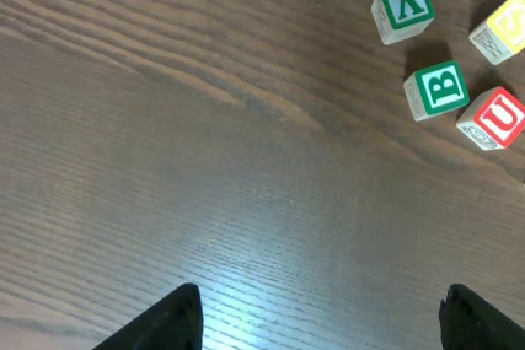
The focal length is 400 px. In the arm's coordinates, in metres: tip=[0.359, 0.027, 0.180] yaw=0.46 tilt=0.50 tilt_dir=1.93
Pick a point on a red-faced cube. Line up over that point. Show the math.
Red-faced cube: at (494, 120)
Spot straight below the gripper: (302, 224)
Error right in the picture ≈ 0.123 m
Error up in the picture ≈ 0.071 m
Picture right, in the arm's axes = (cos(yaw), sin(yaw)) = (cos(0.46), sin(0.46)) = (0.896, 0.444)
Picture up, in the arm's axes = (-sin(yaw), cos(yaw)) = (-0.444, 0.896)
Move = error right * picture right + error up * picture up = 0.123 * (0.896, 0.444) + 0.071 * (-0.444, 0.896) = (0.079, 0.118) m
Goal = tip + move = (0.359, 0.027) + (0.079, 0.118) = (0.438, 0.145) m
Distance to move = sqrt(0.079^2 + 0.118^2) = 0.142 m
Lined up already (within 0.02 m)? 0.142 >= 0.02, so no
